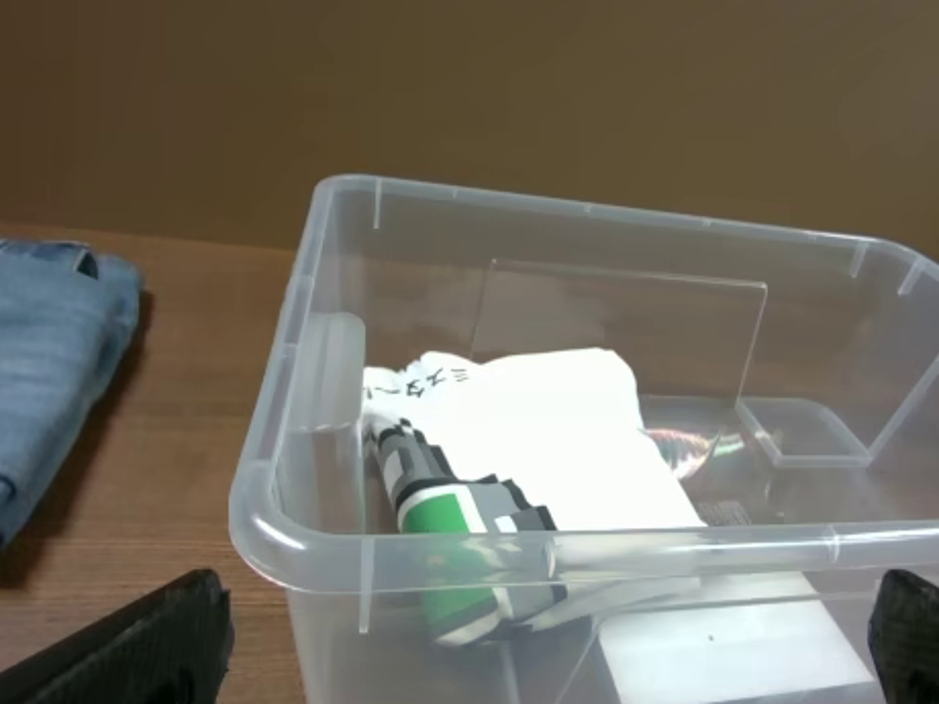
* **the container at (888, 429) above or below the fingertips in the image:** Above.
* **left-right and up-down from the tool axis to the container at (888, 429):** Right by 22 centimetres, down by 16 centimetres.
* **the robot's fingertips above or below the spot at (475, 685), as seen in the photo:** Above.
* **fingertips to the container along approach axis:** 31 centimetres.
